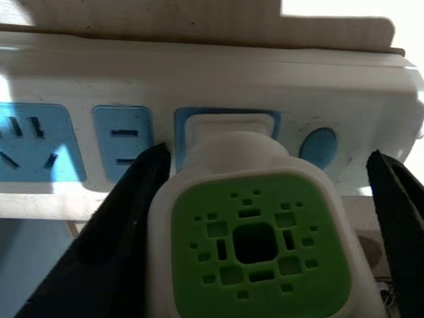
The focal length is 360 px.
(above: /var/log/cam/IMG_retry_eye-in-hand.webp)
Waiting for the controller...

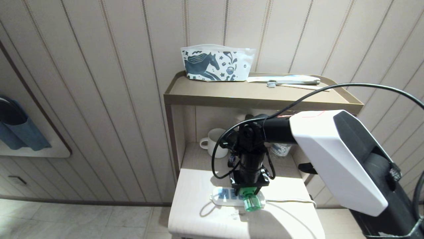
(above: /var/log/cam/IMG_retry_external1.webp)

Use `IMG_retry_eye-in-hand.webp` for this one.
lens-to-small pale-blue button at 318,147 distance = 12.7 centimetres.
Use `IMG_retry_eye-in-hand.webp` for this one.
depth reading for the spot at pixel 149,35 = 12.8 centimetres.
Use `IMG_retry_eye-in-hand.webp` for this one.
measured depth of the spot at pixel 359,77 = 11.8 centimetres.
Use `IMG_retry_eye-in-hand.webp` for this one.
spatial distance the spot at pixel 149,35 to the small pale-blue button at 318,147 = 7.1 centimetres.
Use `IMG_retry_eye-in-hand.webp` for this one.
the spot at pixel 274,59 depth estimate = 12.3 centimetres.
